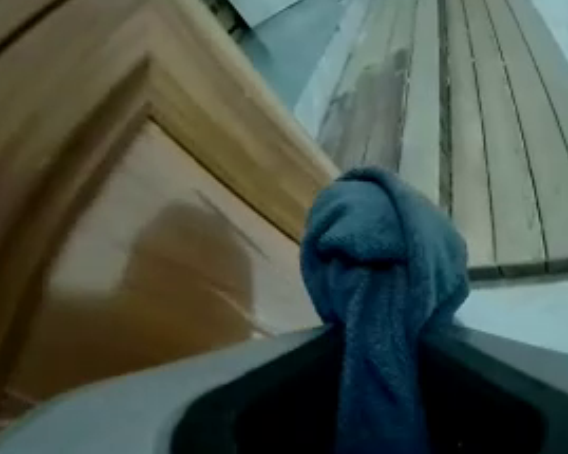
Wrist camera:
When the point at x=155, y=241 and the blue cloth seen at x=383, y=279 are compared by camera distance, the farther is the point at x=155, y=241.
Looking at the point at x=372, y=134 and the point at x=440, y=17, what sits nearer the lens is the point at x=372, y=134.
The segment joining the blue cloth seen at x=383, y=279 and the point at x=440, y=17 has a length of 1.17m.
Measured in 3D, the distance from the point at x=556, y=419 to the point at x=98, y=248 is 0.14m.
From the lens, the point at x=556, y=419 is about 0.05m away.
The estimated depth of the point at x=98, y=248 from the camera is 0.12m.
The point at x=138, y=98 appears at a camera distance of 0.12m.
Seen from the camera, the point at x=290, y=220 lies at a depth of 0.19m.
